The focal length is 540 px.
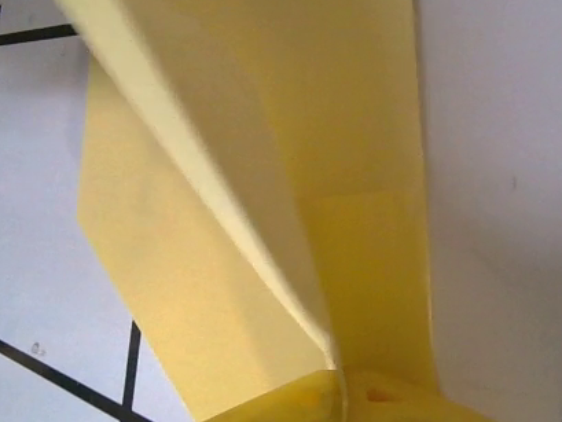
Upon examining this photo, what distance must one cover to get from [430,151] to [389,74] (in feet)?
0.053

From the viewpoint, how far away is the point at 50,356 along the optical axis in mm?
162

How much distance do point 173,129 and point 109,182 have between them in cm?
3.0

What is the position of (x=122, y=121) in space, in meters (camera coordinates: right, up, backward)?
(-0.041, 0.024, -0.146)

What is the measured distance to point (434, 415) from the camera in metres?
0.072

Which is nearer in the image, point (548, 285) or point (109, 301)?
point (548, 285)

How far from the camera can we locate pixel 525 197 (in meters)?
0.080

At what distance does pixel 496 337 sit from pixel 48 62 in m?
0.155

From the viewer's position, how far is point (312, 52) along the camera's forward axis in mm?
104

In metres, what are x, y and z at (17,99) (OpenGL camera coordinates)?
(-0.087, 0.037, -0.185)

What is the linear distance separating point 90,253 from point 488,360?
0.110 m

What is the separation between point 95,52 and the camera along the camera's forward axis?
15.7 cm

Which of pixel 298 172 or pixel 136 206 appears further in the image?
pixel 136 206

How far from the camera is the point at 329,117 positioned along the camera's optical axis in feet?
0.333

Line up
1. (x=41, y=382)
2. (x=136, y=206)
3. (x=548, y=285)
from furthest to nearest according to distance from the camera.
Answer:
(x=41, y=382), (x=136, y=206), (x=548, y=285)

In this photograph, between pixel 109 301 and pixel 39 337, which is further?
pixel 39 337

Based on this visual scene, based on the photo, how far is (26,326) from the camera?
171mm

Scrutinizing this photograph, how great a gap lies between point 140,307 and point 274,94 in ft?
0.209

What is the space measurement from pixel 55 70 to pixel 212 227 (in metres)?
0.086

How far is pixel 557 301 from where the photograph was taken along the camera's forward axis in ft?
0.251

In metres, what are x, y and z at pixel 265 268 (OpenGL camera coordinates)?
(-0.003, -0.011, -0.110)

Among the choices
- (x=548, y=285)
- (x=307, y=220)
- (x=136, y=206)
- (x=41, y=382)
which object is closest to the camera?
(x=548, y=285)

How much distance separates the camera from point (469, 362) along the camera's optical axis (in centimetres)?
8.4
